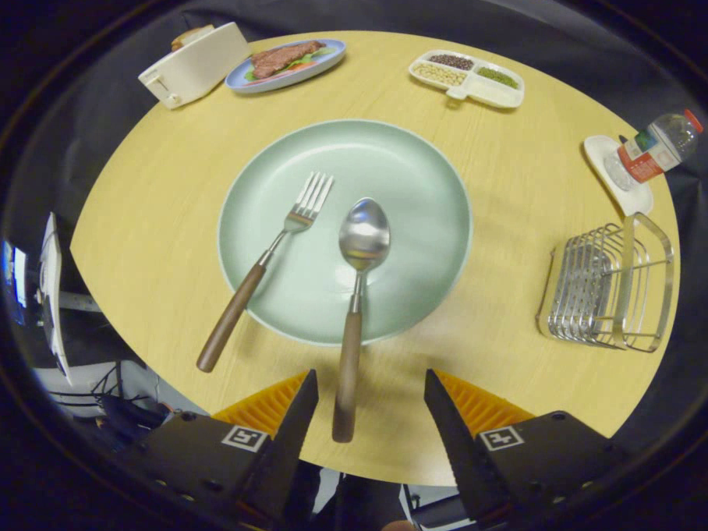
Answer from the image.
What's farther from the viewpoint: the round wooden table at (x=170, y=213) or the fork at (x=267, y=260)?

the round wooden table

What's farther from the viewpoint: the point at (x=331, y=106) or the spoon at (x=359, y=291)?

the point at (x=331, y=106)

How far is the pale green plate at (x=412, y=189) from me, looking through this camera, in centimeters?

19.5 cm

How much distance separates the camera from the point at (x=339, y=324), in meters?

0.176 m

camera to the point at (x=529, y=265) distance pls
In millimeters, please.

174 mm

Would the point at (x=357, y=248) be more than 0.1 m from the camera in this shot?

yes

